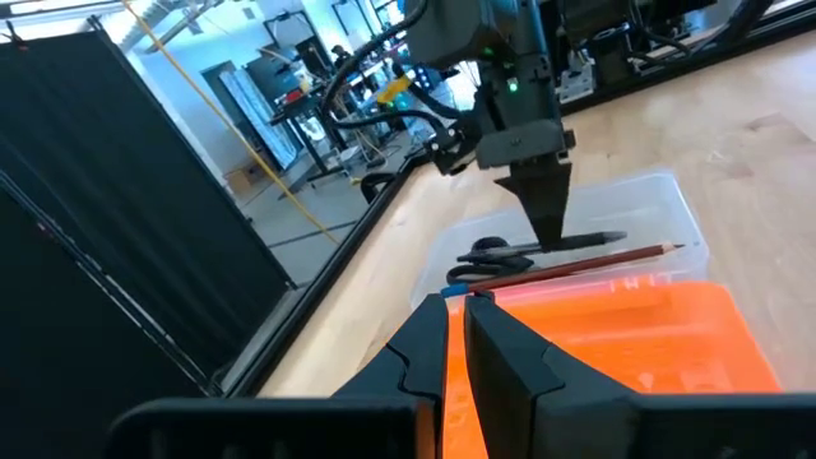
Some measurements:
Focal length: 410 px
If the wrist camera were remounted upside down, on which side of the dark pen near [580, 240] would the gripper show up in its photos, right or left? Right
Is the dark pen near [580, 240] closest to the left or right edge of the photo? Right
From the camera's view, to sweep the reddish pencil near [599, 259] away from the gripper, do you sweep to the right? Yes
